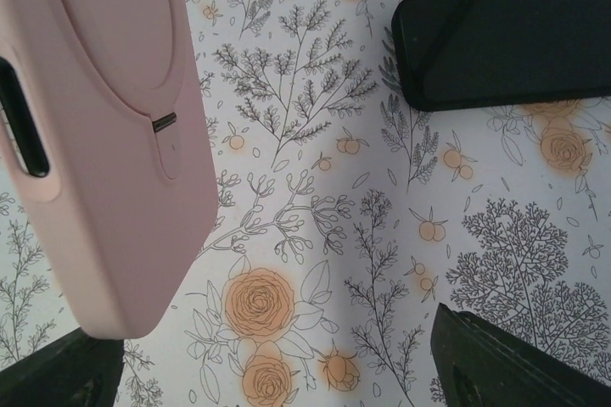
> Sliding the camera sideways to centre the pink case at pixel column 121, row 207, which way should it move, left or right?
left
> If the black phone at pixel column 491, row 52 must leave the photo by the nearest side, which way does it travel, right or left?
right
> Would rotating the camera to the right push the black phone at pixel column 491, row 52 further from the centre of view?
no
